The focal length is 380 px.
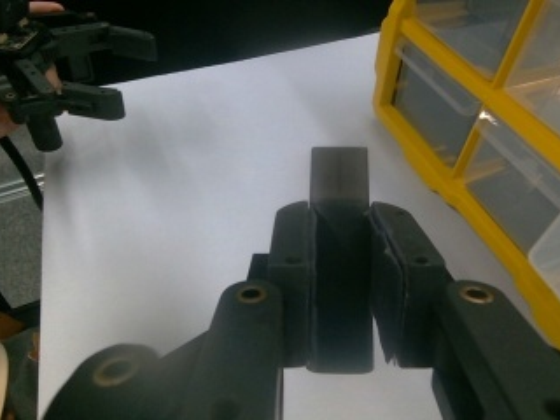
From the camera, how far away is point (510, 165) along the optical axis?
0.906 feet

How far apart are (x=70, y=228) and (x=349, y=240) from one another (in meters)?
0.32

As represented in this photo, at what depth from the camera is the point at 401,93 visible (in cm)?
38.8

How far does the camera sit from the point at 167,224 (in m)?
0.35

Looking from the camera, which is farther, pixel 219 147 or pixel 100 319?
pixel 219 147

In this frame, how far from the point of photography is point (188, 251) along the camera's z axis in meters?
0.33

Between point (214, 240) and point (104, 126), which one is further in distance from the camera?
point (104, 126)

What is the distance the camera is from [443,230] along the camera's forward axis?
332 millimetres

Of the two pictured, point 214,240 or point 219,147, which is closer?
point 214,240

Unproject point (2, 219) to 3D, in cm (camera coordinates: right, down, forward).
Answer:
(-85.5, 3.0, 122.9)

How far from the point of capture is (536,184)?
0.24m

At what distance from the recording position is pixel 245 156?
0.40 metres

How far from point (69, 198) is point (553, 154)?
40.3 cm

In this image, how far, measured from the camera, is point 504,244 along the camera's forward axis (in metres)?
0.29

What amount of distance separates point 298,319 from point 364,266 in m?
0.03

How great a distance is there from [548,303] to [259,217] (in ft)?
0.78

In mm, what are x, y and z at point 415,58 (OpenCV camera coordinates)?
(123, -137, 335)

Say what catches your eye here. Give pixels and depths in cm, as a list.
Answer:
- dark flat block [338, 198]: 10.8 cm
